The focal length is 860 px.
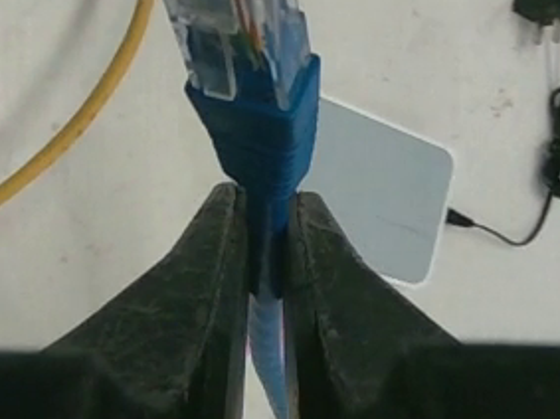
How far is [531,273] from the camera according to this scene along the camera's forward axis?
1.563ft

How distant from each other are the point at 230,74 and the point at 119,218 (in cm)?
26.4

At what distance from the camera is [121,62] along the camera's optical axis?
0.288 meters

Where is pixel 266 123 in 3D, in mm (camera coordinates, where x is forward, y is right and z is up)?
(96, -1, 10)

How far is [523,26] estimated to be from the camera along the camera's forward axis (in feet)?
1.509

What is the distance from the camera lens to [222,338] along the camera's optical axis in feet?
0.306

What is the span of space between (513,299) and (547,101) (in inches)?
4.34

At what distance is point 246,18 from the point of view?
8.1cm

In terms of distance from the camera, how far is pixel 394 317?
0.092 meters

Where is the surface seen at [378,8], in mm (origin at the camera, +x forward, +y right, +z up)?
(407, 48, 97)

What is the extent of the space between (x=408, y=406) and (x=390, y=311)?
0.053 m

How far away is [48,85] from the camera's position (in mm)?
326

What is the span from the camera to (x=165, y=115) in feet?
1.156

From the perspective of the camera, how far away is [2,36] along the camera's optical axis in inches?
12.39

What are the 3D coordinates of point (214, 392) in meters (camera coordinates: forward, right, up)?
(0.083, -0.006, -0.017)
